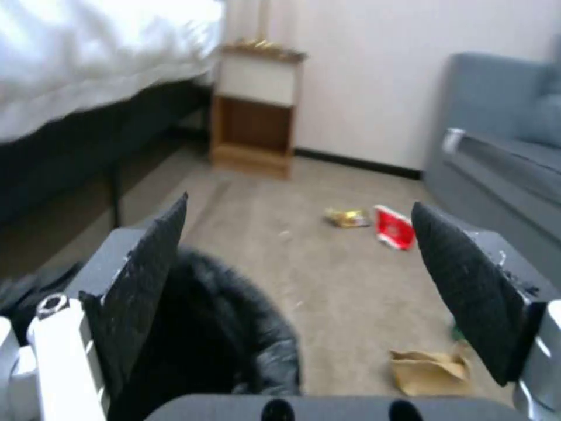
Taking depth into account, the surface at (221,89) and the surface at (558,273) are 131.1 cm apart.
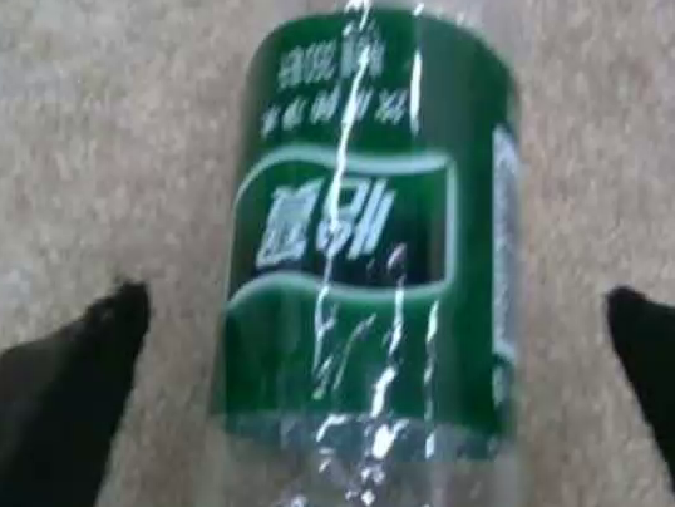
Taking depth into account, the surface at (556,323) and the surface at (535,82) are 6.2 cm apart.
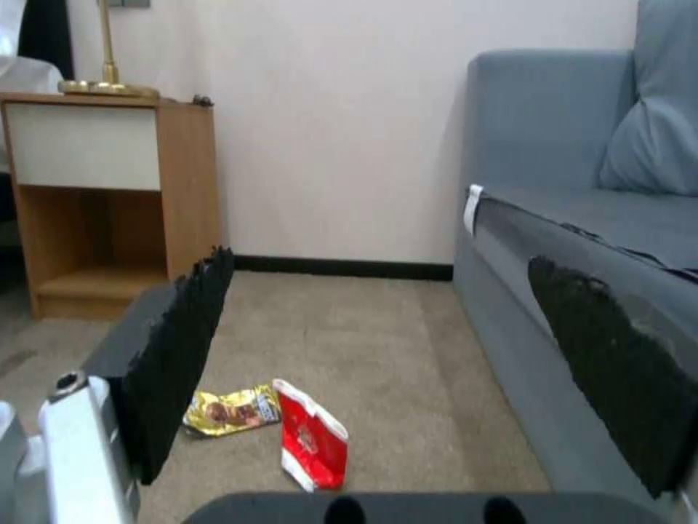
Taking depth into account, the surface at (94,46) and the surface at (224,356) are 97.7 cm apart.
